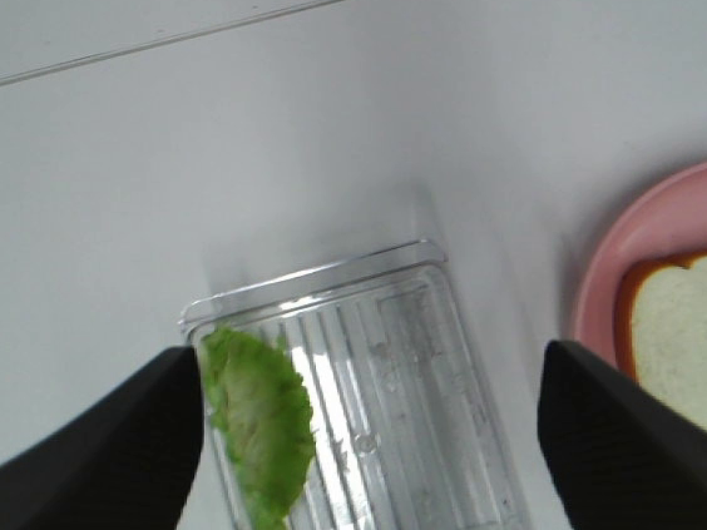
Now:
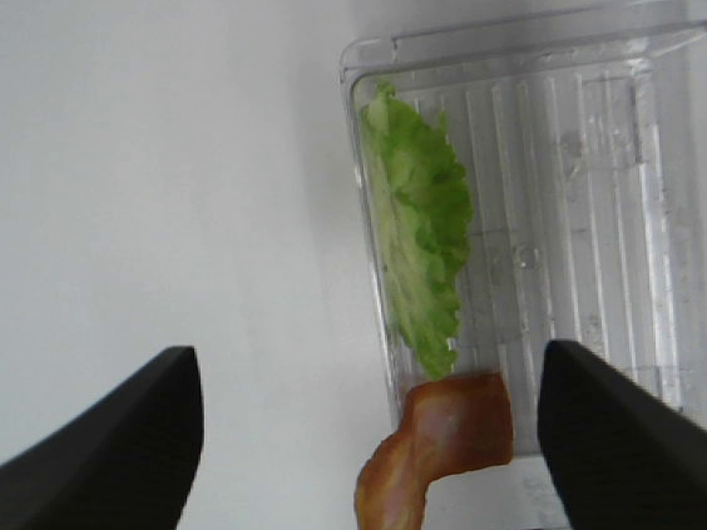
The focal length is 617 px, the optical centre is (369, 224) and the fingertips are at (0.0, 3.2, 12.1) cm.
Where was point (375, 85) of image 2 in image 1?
[213, 327]
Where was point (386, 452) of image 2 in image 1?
out of view
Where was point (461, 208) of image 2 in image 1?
[303, 410]
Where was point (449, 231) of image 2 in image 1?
[295, 430]
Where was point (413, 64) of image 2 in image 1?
[237, 311]
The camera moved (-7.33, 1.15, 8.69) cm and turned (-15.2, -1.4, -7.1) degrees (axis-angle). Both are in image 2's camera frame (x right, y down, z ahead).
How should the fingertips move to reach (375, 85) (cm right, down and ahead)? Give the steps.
Match in image 1: (213, 327)
Lens distortion: small
Without the rotation = (213, 327) rotated by (15.2, 1.4, 7.1) degrees = (228, 144)
Disparity in x = 228 − 375 = -147 px
Pixels from centre = 228 − 369 = -141 px
Depth = (focal length × move right − pixels from centre × move ahead) ÷ disparity = (617 × (-7.33) − (-141) × 8.69) ÷ (-147) = (-4522.61 − (-1225.29)) ÷ (-147) = -3297.32 ÷ (-147) = 22.4 cm
Right of the camera = (x − centre x) × depth ÷ focal length = (375 − 369) × 22.4 ÷ 617 = 0.2 cm
Down from the camera = (y − centre y) × depth ÷ focal length = (85 − 224) × 22.4 ÷ 617 = -5.0 cm
Offset = (right, down, depth) − fingertips = (0.2, -5.0, 22.4) − (0.0, 3.2, 12.1) = (0.2, -8.2, 10.3) cm
Would the fingertips close on that exact spot? no
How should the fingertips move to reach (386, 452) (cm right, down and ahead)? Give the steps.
Match in image 1: out of view, so can't triangulate
Depth by eye ≈ 21.2 cm
Right of the camera = (x − centre x) × depth ÷ focal length = (386 − 369) × 21.2 ÷ 617 = 0.6 cm
Down from the camera = (y − centre y) × depth ÷ focal length = (452 − 224) × 21.2 ÷ 617 = 7.8 cm
Offset = (right, down, depth) − fingertips = (0.6, 7.8, 21.2) − (0.0, 3.2, 12.1) = (0.6, 4.6, 9.1) cm
Would the fingertips close on that exact spot? no
